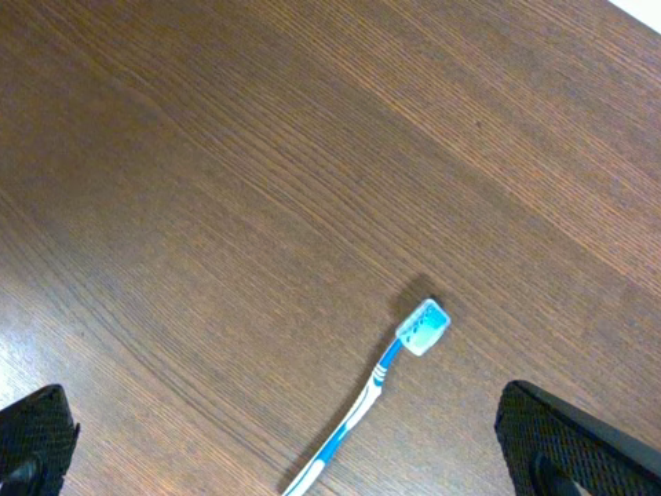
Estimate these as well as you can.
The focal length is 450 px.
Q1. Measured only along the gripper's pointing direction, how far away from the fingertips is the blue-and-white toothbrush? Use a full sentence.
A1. In the pointing direction, the distance still to close between the jaws and the blue-and-white toothbrush is 18.6 cm.

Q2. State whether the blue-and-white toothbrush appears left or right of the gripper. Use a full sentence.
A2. In this image, the blue-and-white toothbrush sits on the gripper's right.

